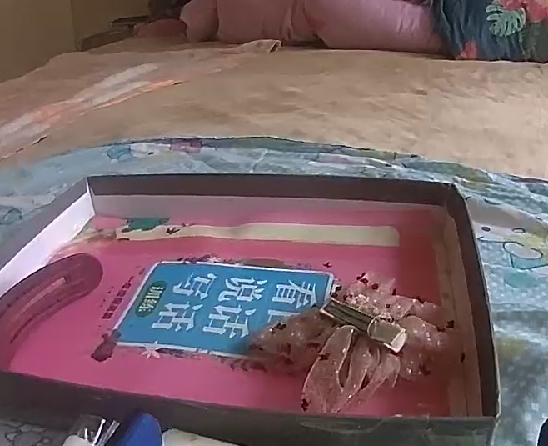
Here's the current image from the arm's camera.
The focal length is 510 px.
measured distance the surface at (456, 429) to the surface at (9, 268): 299 mm
depth offset the surface at (9, 268) relative to the surface at (510, 422): 124 mm
camera range to the surface at (308, 54): 1151 mm
estimated depth of the surface at (302, 231): 374 mm
farthest of the surface at (284, 198) and the surface at (456, 429): the surface at (284, 198)
the surface at (432, 383) depth value: 219 mm
3D distance between the surface at (308, 54) and the surface at (432, 383): 1042 mm
